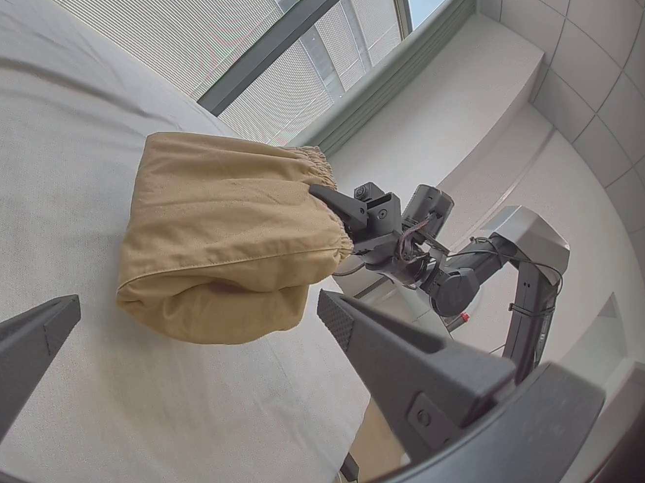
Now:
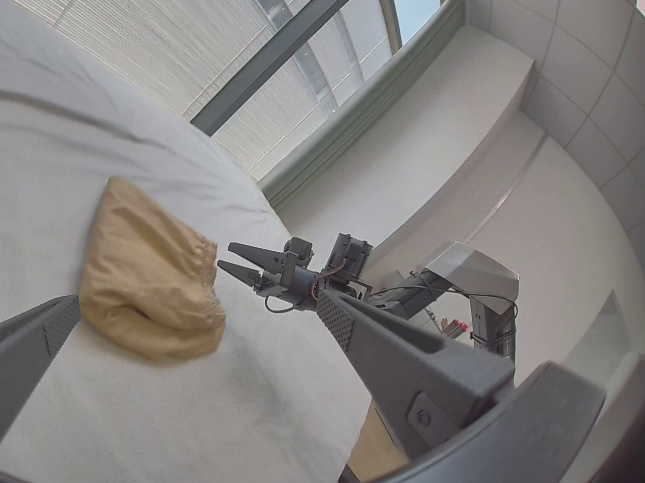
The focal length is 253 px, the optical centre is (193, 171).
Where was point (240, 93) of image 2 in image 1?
[246, 75]
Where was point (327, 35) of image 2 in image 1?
[335, 19]
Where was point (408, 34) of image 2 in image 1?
[418, 20]
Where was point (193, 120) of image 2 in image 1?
[199, 101]
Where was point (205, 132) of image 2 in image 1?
[211, 112]
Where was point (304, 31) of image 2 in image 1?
[311, 13]
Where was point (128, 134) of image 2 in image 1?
[135, 110]
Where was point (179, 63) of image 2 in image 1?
[185, 44]
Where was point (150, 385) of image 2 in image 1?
[160, 359]
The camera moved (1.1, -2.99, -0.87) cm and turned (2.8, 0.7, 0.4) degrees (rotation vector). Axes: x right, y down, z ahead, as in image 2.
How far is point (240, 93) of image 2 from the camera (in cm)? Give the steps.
In image 1: (246, 75)
Lens distortion: small
Corrected for the turn = (246, 75) rotated by (-2.8, -0.7, -0.4) degrees = (241, 89)
Disparity in y = 89 - 93 = -4 px, too small to triangulate
Depth ≈ 142.0 cm
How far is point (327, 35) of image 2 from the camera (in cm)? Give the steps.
In image 1: (335, 19)
Lens distortion: too large to triangulate
Depth ≈ 138.8 cm
